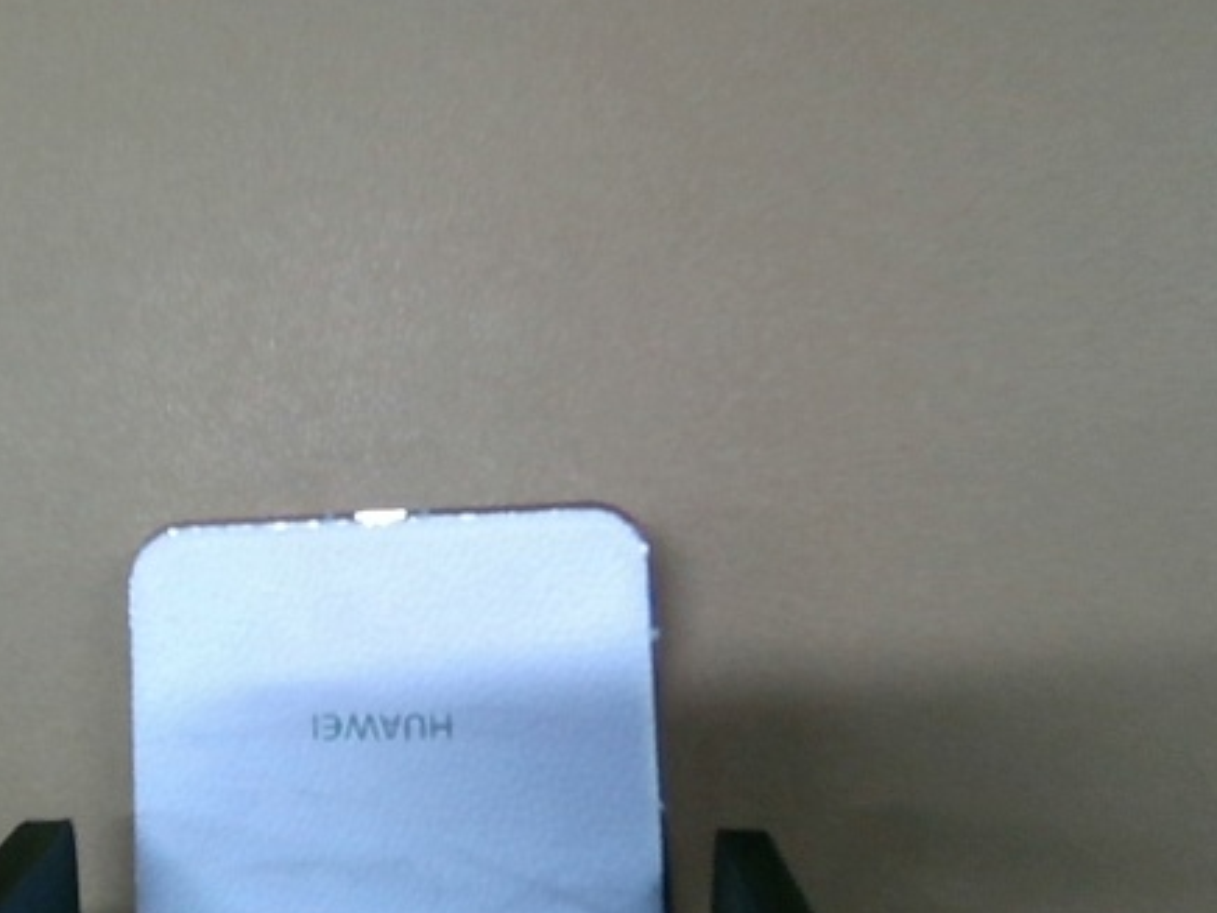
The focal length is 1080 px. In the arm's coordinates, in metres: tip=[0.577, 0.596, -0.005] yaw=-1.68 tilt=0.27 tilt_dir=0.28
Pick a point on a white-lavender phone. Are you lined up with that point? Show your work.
White-lavender phone: at (403, 875)
Where the gripper would land: (404, 855)
Offset right in the picture: about 0.003 m
Offset up in the picture: about 0.001 m
Picture right, in the arm's axes = (cos(yaw), sin(yaw)) = (cos(-1.68), sin(-1.68)) = (-0.109, -0.994)
Picture up, in the arm's axes = (-sin(yaw), cos(yaw)) = (0.994, -0.109)
Move = offset right * picture right + offset up * picture up = 0.003 * (-0.109, -0.994) + 0.001 * (0.994, -0.109) = (0.001, -0.003) m
Goal = tip + move = (0.577, 0.596) + (0.001, -0.003) = (0.578, 0.593) m
Distance to move = sqrt(0.001^2 + (-0.003)^2) = 0.003 m
Lined up (within 0.02 m)? 0.003 < 0.02, so yes
